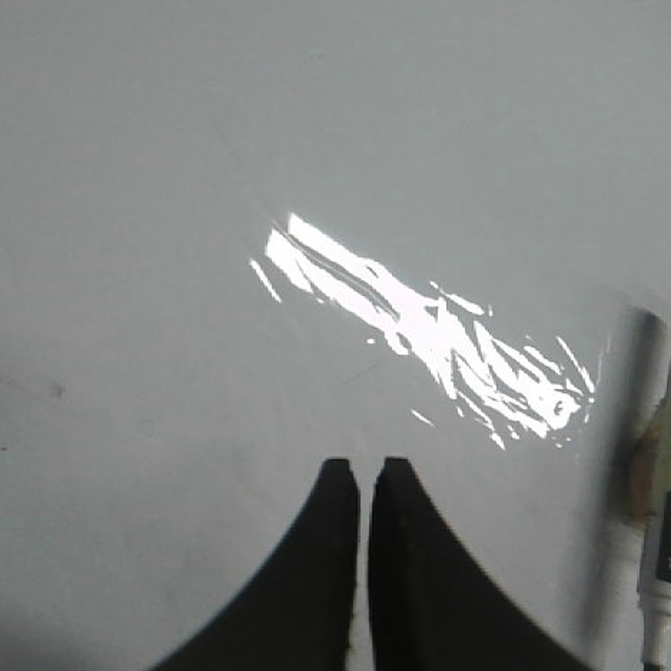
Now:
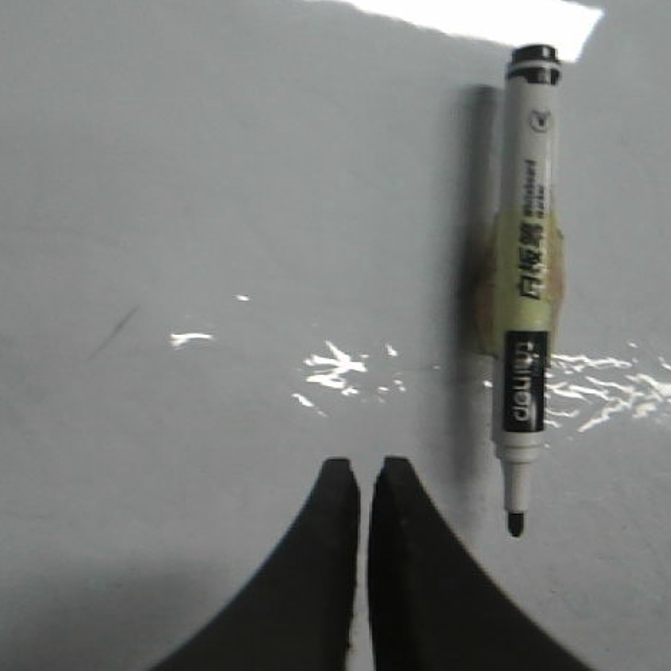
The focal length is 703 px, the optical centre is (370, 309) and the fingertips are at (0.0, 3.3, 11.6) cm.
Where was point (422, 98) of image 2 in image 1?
[609, 302]
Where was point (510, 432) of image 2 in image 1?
[662, 581]
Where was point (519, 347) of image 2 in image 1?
out of view
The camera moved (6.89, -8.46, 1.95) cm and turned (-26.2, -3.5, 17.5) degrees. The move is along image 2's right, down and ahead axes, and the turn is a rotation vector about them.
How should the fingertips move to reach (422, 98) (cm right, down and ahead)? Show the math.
Same point in image 1: (609, 302)
Lens distortion: small
Without the rotation = (609, 302) rotated by (26.2, 3.5, -17.5) degrees = (627, -143)
Shift in y = -143 - 98 = -241 px
Pixels from centre = -143 - 309 = -452 px
Depth = (focal length * move down - pixels from centre * move ahead) / shift = (703 * (-8.46) - (-452) * 1.95) / (-241) = (-5947.38 - (-881.4)) / (-241) = -5065.98 / (-241) = 21.0 cm
Right of the camera = (x - centre x) * depth / focal length = (422 - 370) * 21.0 / 703 = 1.6 cm
Down from the camera = (y - centre y) * depth / focal length = (98 - 309) * 21.0 / 703 = -6.3 cm
From the fingertips = (right, down, depth) - fingertips = (1.6, -6.3, 21.0) - (0.0, 3.3, 11.6) = (1.6, -9.6, 9.4) cm
If I closed now, would that point be between the fingertips? no
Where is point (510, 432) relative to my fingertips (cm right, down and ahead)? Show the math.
Same point in image 1: (662, 581)
Lens distortion: small
Without the rotation = (662, 581) rotated by (26.2, 3.5, -17.5) degrees = (721, 150)
Shift in y = 150 - 432 = -282 px
Pixels from centre = 150 - 309 = -159 px
Depth = (focal length * move down - pixels from centre * move ahead) / shift = (703 * (-8.46) - (-159) * 1.95) / (-282) = (-5947.38 - (-310.05)) / (-282) = -5637.33 / (-282) = 20.0 cm
Right of the camera = (x - centre x) * depth / focal length = (510 - 370) * 20.0 / 703 = 4.0 cm
Down from the camera = (y - centre y) * depth / focal length = (432 - 309) * 20.0 / 703 = 3.5 cm
From the fingertips = (right, down, depth) - fingertips = (4.0, 3.5, 20.0) - (0.0, 3.3, 11.6) = (4.0, 0.2, 8.4) cm
If I closed now, would that point be between the fingertips? no
